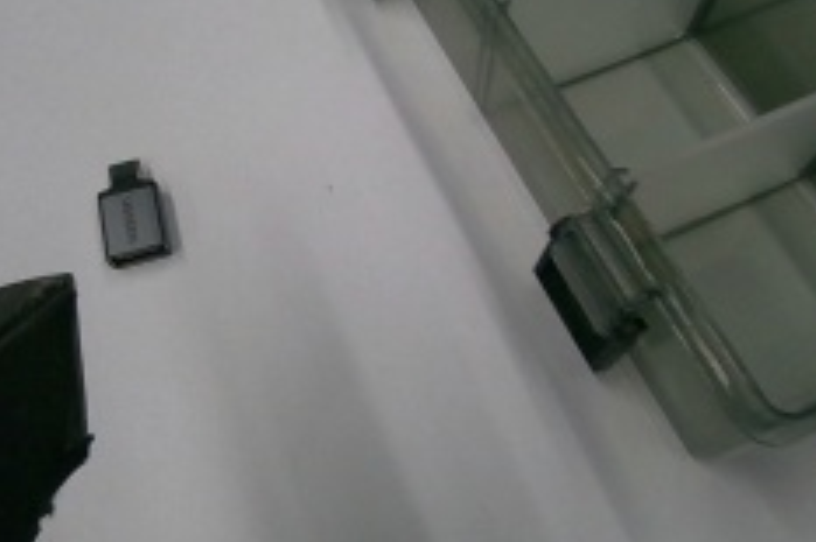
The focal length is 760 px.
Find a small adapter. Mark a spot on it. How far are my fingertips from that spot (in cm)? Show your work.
Where the fingertips would meet: at (437, 285), depth ~ 11.2 cm
Small adapter: at (134, 222), depth ~ 17.7 cm
Ahead = object depth - fingertip depth = 17.7 - 11.2 = 6.5 cm
Right of the fingertips ~ -6.5 cm
Down from the fingertips ~ -1.1 cm
Straight-line distance = sqrt(ahead**2 + right**2 + down**2) = sqrt(6.5**2 + (-6.5)**2 + (-1.1)**2) = 9.3 cm
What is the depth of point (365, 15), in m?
0.21
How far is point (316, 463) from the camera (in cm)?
15.9
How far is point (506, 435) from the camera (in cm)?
16.1
